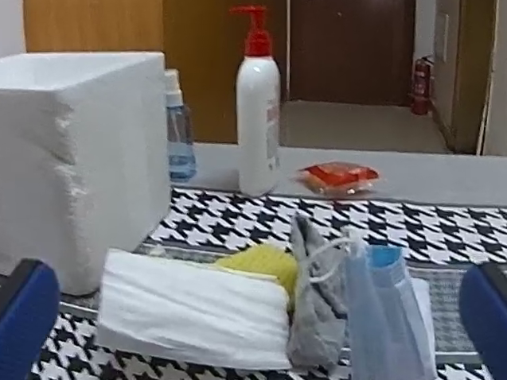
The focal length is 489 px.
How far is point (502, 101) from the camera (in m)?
1.850
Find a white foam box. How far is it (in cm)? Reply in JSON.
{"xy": [35, 164], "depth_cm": 30.7}
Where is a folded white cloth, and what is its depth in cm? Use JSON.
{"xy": [194, 312], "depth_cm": 26.5}
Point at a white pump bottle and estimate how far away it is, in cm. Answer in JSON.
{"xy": [258, 125], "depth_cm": 49.7}
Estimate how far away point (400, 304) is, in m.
0.232
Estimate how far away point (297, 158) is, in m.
0.631
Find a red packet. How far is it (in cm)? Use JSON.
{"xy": [338, 177], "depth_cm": 51.1}
